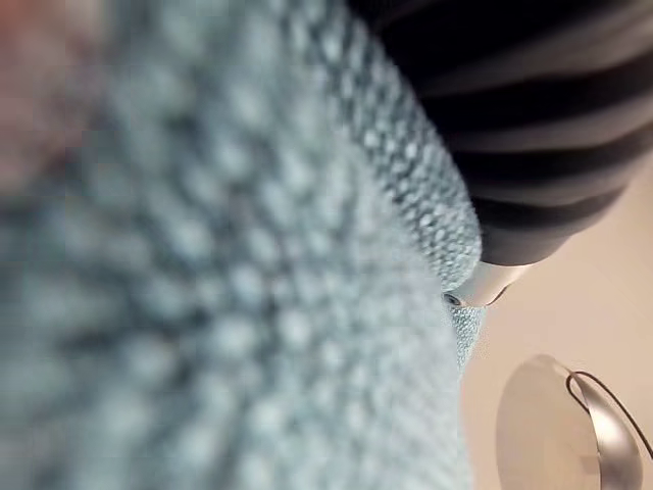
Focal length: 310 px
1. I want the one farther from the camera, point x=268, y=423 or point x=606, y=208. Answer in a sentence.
Between point x=268, y=423 and point x=606, y=208, the one lying at greater depth is point x=606, y=208.
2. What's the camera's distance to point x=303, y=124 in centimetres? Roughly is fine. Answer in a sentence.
The distance from the camera to point x=303, y=124 comes out to 4 cm.
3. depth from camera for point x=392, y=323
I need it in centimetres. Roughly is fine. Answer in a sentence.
Seen from the camera, point x=392, y=323 lies at a depth of 6 cm.
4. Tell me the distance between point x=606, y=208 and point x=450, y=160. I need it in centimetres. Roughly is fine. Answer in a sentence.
The direct distance between point x=606, y=208 and point x=450, y=160 works out to 5 cm.
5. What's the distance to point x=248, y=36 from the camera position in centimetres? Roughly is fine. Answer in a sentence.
The camera sees point x=248, y=36 at a depth of 4 cm.
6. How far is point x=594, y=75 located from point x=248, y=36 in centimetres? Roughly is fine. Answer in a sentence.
Measured point to point, point x=594, y=75 and point x=248, y=36 are 6 cm apart.
